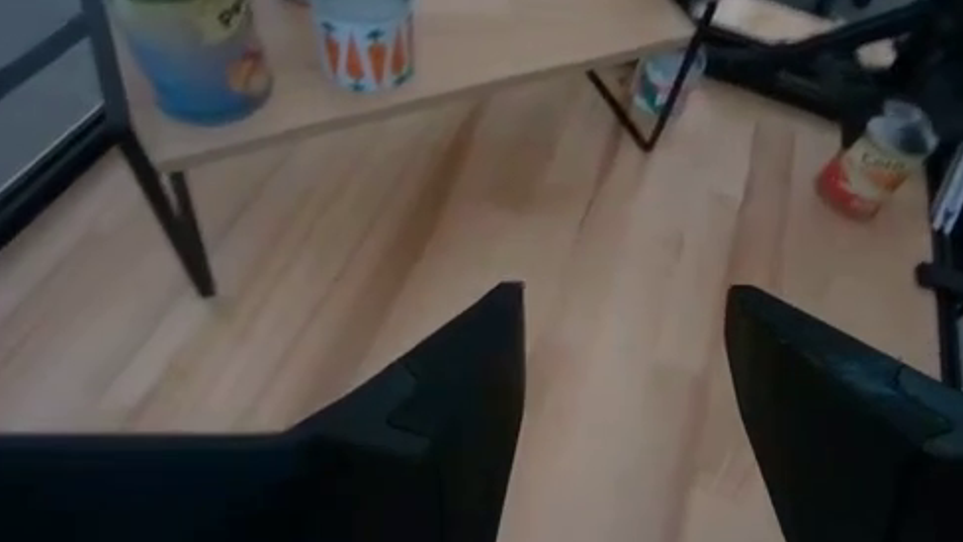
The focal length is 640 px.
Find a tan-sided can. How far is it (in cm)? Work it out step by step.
Pixel: (869, 167)
Opposite edges: (857, 141), (902, 183)
Apparent span = √((902 - 857)² + (183 - 141)²) = 62 px
Real span ≈ 5.6 cm
Depth = focal length × real span / apparent span = 640 × 5.6 / 62 = 57.8 cm
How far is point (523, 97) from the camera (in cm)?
65.4
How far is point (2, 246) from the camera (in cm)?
46.1
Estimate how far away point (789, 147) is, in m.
0.687
